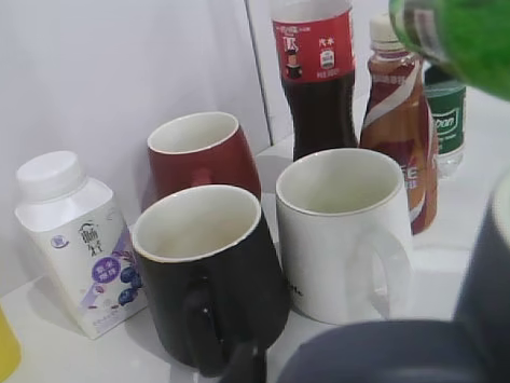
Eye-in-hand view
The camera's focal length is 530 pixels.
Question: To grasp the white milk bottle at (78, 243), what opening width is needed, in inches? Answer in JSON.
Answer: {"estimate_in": 2.3}

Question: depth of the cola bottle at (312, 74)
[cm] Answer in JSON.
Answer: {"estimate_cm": 42.2}

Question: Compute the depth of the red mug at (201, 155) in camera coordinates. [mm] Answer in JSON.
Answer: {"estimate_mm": 421}

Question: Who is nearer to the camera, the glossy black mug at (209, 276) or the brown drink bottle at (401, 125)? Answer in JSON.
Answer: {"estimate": "glossy black mug"}

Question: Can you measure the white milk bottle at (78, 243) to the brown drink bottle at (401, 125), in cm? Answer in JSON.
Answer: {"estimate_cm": 23.9}

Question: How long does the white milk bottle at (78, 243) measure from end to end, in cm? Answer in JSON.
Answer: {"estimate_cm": 12.9}

